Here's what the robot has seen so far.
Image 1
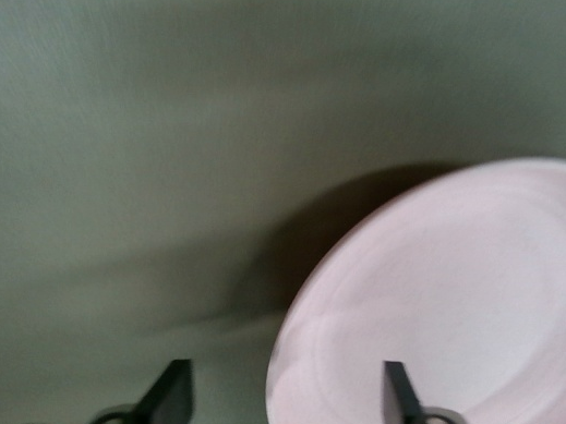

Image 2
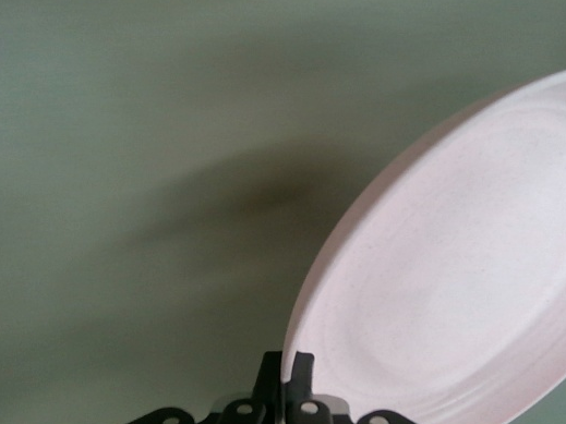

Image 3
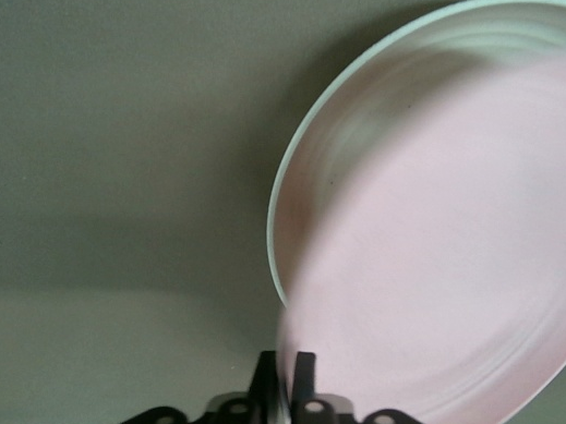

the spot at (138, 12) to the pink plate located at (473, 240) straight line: 7 inches.
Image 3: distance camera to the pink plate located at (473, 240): 8 inches.
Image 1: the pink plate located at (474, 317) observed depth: 8 inches.
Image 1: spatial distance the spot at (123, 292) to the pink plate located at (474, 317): 7 inches.
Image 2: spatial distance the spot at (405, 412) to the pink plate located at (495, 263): 4 inches.
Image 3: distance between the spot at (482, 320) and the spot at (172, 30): 8 inches.
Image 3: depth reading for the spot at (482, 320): 8 inches.
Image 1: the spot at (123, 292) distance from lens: 7 inches.
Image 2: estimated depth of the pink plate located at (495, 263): 7 inches.
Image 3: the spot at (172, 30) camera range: 7 inches.
